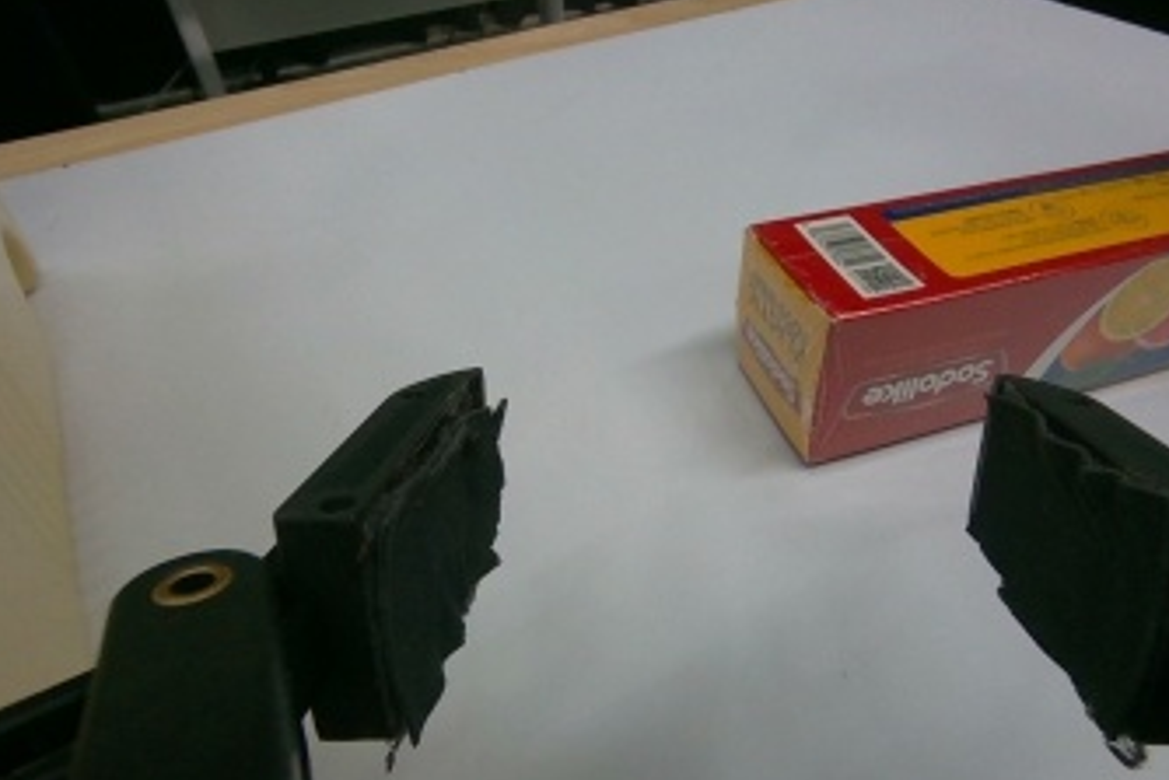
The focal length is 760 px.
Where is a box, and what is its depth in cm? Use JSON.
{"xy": [1093, 274], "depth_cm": 20.8}
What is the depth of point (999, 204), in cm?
22.8
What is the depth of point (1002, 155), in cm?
36.8
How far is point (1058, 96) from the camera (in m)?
0.42
